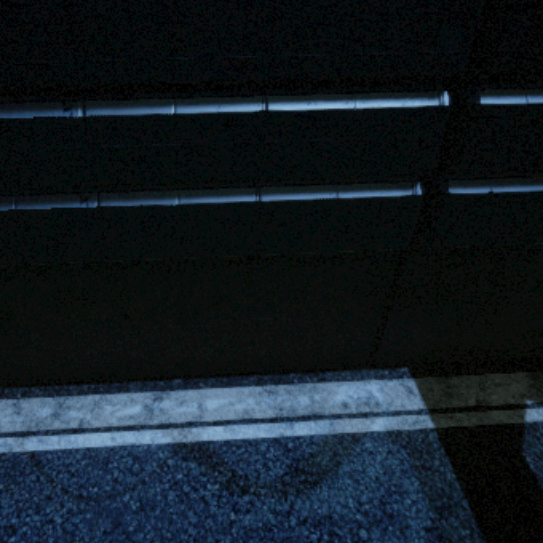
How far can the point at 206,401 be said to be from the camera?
21.9 feet

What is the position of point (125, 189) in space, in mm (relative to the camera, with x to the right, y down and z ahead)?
(-1386, -780, 4601)

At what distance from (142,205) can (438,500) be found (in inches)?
178

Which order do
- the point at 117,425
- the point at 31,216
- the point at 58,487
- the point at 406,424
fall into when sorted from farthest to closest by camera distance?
the point at 406,424
the point at 117,425
the point at 58,487
the point at 31,216

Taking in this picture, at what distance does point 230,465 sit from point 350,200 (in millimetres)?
3354

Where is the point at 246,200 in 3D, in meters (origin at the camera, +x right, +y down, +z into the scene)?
(-0.26, -0.68, 4.76)

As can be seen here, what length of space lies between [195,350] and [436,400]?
3144 millimetres

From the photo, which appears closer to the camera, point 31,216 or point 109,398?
point 31,216

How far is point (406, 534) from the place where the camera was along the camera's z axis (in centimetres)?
586

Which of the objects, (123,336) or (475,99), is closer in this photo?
(475,99)

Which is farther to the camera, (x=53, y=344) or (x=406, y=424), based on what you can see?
(x=406, y=424)

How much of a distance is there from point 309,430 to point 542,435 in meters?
2.79

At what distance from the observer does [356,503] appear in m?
6.01

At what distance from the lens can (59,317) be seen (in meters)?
5.72

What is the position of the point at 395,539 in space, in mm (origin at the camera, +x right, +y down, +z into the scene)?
(1205, 2697, 5807)

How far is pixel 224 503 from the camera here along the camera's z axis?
229 inches

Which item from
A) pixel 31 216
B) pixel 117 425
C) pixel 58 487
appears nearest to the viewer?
pixel 31 216

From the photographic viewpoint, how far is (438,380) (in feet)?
23.9

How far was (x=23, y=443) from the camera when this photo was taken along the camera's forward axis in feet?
19.7

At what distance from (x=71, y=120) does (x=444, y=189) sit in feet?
11.5

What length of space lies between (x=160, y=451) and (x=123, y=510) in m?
0.74

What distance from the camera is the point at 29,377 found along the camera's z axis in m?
6.38

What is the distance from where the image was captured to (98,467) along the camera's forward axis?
19.4ft
